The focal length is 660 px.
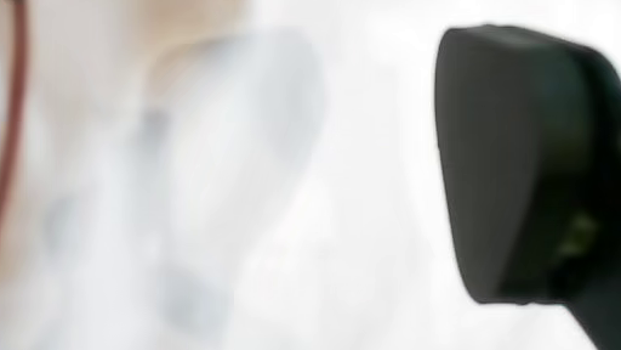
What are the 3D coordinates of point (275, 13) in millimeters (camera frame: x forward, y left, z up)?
(123, 7, 31)

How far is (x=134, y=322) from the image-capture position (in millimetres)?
124

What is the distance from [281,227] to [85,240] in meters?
0.039

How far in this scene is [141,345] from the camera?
0.412 ft

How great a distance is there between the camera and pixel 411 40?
0.139m

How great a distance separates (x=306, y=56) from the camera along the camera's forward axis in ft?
0.420

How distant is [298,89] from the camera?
0.129m

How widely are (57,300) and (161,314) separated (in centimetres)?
2.0

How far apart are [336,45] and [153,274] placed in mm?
56

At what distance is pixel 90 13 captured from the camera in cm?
10.8

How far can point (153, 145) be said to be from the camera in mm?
118

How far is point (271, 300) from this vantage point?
5.38 inches

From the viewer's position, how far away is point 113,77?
0.368ft

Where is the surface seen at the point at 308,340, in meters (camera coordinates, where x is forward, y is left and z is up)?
(0.143, 0.001, -0.034)

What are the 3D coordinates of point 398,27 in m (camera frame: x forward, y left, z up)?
(0.136, -0.018, 0.031)
